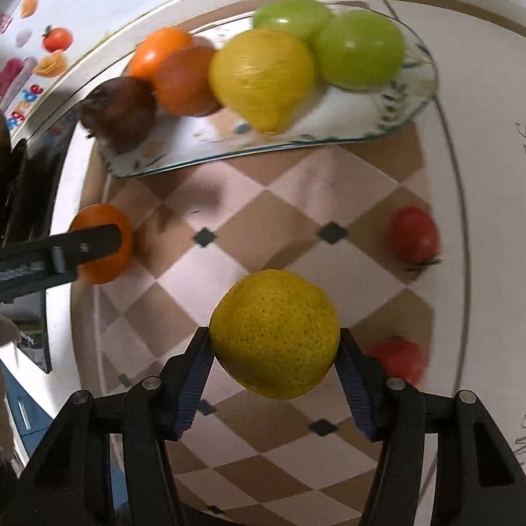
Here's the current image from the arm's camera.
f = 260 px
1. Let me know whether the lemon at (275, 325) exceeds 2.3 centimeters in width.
Yes
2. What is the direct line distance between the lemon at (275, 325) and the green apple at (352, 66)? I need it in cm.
About 14.0 centimeters
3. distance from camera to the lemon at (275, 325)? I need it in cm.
About 9.2 centimeters
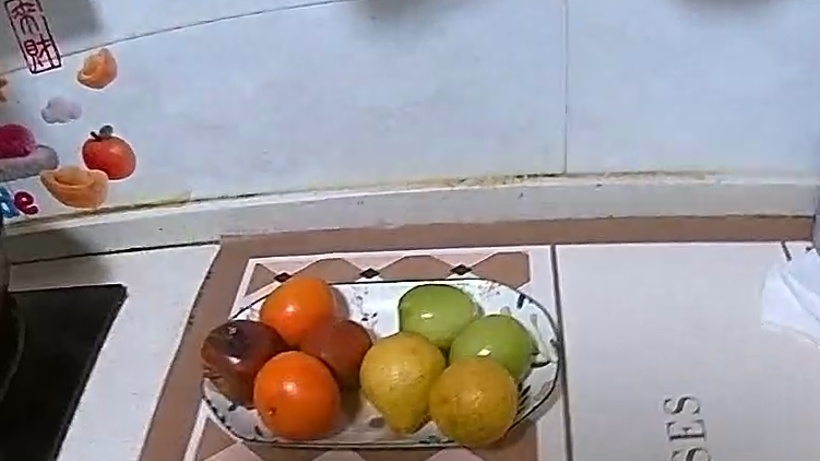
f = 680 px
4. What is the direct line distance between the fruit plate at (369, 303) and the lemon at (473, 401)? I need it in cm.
About 17.8 centimeters
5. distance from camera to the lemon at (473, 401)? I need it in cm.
About 42.1 centimeters
